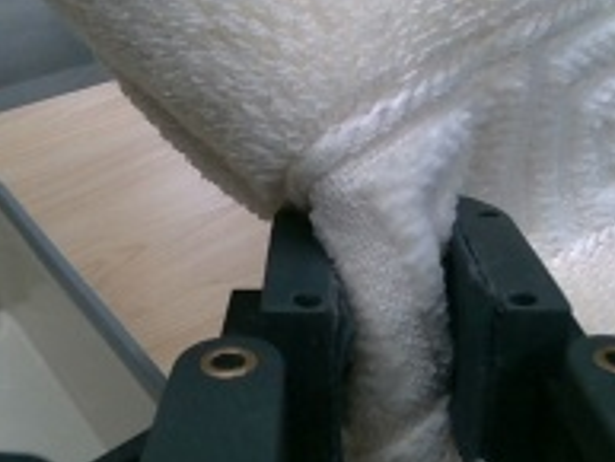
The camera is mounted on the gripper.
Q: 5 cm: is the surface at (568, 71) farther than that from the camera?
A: yep
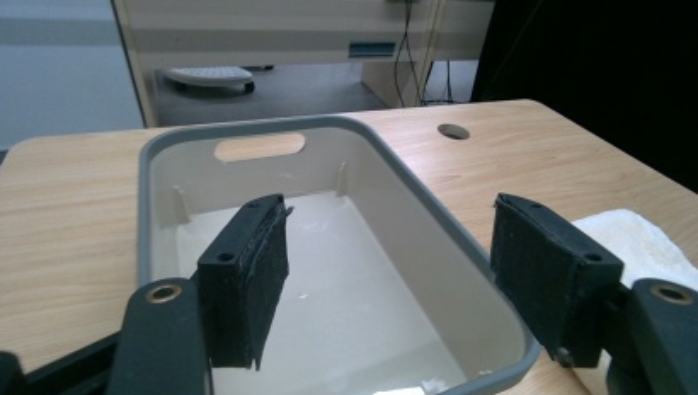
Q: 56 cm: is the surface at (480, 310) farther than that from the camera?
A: nope
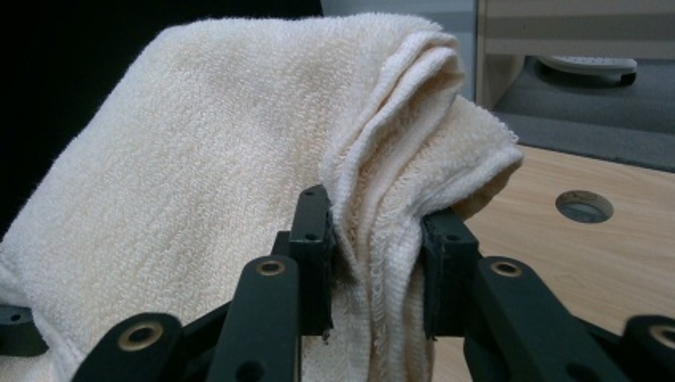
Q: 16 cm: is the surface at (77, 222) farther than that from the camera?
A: nope
